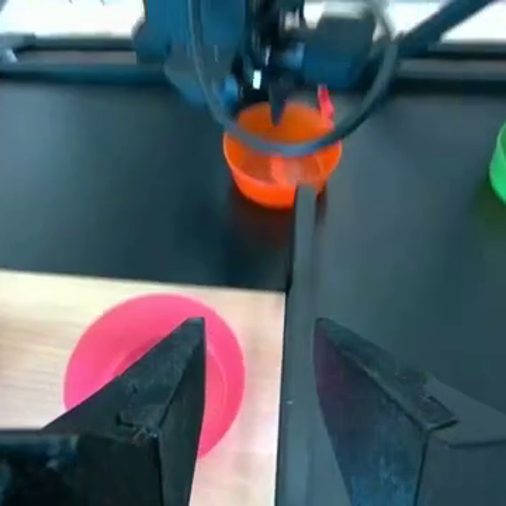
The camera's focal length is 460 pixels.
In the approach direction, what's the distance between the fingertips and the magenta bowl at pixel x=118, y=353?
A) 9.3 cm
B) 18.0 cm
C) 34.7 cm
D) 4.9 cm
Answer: B) 18.0 cm
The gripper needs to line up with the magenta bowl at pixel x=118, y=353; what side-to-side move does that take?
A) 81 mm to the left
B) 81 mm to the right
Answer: A) 81 mm to the left
